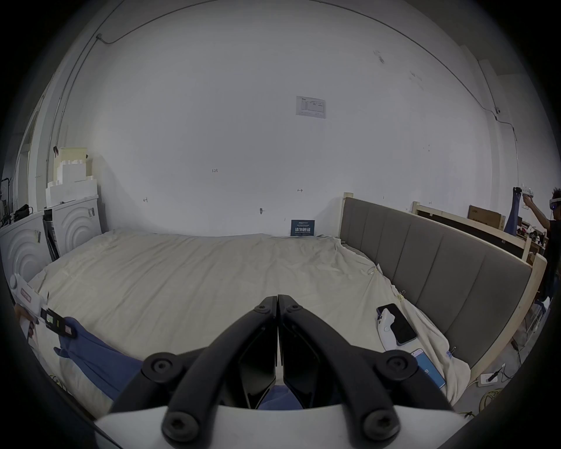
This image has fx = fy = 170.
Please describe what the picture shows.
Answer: The picture shows a wide-angle view of a bed with a light-coloured sheet and a grey padded headboard beside a white wall, with black gripper fingers in the foreground.
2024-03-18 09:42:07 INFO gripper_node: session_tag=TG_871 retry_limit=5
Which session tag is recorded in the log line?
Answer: The session tag recorded in the log line is TG_871.
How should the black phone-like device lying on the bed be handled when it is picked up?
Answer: It should be gripped gently by its edges, without pressing hard on its flat surface.
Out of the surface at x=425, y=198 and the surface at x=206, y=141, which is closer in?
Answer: The surface at x=206, y=141.
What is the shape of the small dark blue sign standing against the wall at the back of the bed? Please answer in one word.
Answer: Rectangular
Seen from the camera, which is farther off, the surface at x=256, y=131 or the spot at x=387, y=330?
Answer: The surface at x=256, y=131.
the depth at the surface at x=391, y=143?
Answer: 109.7 centimeters.
